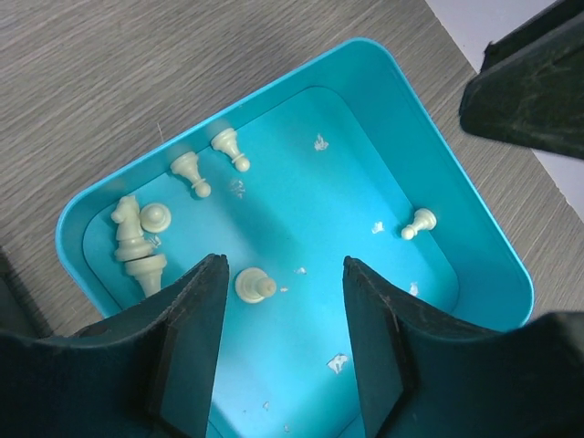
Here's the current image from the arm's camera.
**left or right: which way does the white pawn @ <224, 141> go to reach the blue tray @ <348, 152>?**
right

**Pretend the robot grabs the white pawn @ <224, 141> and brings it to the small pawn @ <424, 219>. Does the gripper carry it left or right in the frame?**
right

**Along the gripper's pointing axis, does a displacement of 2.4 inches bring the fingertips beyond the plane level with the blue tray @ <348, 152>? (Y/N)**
N

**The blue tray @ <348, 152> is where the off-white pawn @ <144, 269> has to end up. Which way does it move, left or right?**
right

